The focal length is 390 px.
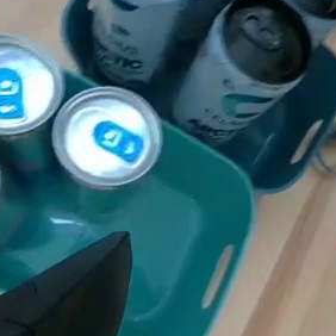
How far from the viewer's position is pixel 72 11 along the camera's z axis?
27.2cm

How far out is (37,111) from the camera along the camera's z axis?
0.637 ft

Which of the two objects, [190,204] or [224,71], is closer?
[224,71]

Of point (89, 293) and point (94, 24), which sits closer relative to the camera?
point (89, 293)

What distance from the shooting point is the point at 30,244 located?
0.302 metres

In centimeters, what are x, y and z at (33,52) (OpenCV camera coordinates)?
(-6.6, -5.7, 20.1)

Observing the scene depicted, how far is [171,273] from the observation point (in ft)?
1.044

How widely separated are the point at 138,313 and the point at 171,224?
0.250ft

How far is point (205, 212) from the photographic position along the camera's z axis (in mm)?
323

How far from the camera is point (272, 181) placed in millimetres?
298

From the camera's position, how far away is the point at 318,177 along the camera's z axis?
37.1 cm

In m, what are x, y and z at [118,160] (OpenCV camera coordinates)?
(-0.024, -0.004, 0.198)

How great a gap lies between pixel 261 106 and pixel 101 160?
0.099 meters

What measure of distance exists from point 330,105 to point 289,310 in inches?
7.22

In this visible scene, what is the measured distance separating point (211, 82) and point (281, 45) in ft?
0.144

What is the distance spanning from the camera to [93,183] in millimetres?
193

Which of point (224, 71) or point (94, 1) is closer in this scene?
point (224, 71)
